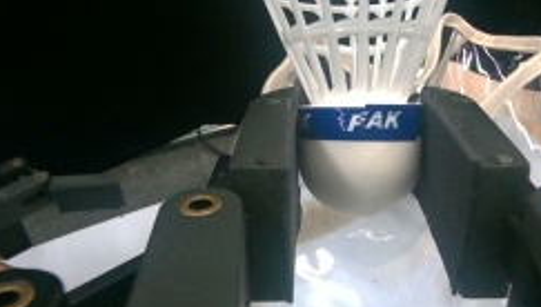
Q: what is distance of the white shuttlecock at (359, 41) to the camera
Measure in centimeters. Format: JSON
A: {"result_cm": 9.4}
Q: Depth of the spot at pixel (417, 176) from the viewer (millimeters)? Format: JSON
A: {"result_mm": 103}
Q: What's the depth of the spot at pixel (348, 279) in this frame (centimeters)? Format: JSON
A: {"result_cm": 35.4}
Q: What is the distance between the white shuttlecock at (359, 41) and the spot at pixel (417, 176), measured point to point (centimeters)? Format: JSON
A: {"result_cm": 3.2}
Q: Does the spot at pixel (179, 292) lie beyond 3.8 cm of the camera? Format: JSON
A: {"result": true}
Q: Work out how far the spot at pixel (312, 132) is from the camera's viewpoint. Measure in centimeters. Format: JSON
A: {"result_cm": 10.1}
